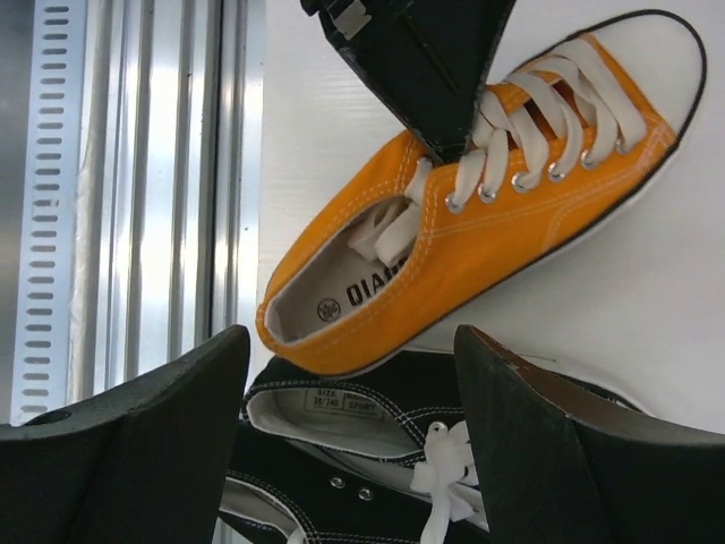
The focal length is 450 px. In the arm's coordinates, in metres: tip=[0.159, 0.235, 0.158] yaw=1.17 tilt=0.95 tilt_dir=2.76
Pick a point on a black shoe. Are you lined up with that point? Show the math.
Black shoe: pixel (286, 495)
Going straight down, the gripper lands at: (353, 331)
Error right in the picture: about -0.036 m
Error up in the picture: about -0.088 m
Picture right, in the arm's axes = (cos(yaw), sin(yaw)) = (cos(1.17), sin(1.17)) = (0.390, 0.921)
Picture up, in the arm's axes = (-sin(yaw), cos(yaw)) = (-0.921, 0.390)
Move = error right * picture right + error up * picture up = -0.036 * (0.390, 0.921) + (-0.088) * (-0.921, 0.390) = (0.067, -0.067) m
New position = tip + move = (0.159, 0.235) + (0.067, -0.067) = (0.226, 0.168) m
Distance to move = sqrt(0.067^2 + (-0.067)^2) = 0.095 m
Lined up (within 0.02 m)? 0.095 >= 0.02, so no
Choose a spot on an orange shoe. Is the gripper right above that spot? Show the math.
Orange shoe: pixel (582, 125)
Going straight down, the gripper lands at: (353, 331)
Error right in the picture: about 0.096 m
Error up in the picture: about 0.086 m
Picture right, in the arm's axes = (cos(yaw), sin(yaw)) = (cos(1.17), sin(1.17)) = (0.390, 0.921)
Picture up, in the arm's axes = (-sin(yaw), cos(yaw)) = (-0.921, 0.390)
Move = error right * picture right + error up * picture up = 0.096 * (0.390, 0.921) + 0.086 * (-0.921, 0.390) = (-0.042, 0.122) m
New position = tip + move = (0.159, 0.235) + (-0.042, 0.122) = (0.117, 0.357) m
Distance to move = sqrt((-0.042)^2 + 0.122^2) = 0.129 m
Lined up (within 0.02 m)? 0.129 >= 0.02, so no
